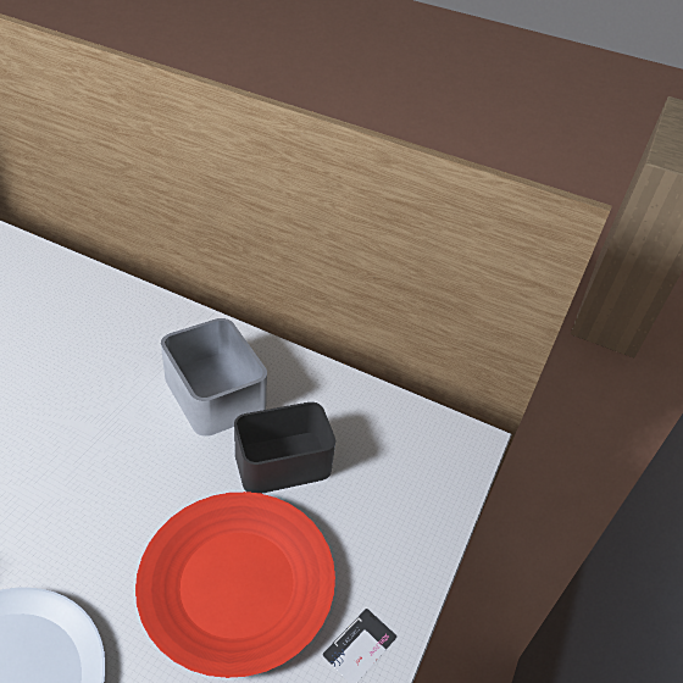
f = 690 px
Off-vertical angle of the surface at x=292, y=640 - 67 degrees
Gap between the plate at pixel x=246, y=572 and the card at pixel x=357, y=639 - 3 cm
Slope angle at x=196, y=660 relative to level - 23 degrees
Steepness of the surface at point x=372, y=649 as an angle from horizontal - 0 degrees
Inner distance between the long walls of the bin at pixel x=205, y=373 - 11 cm
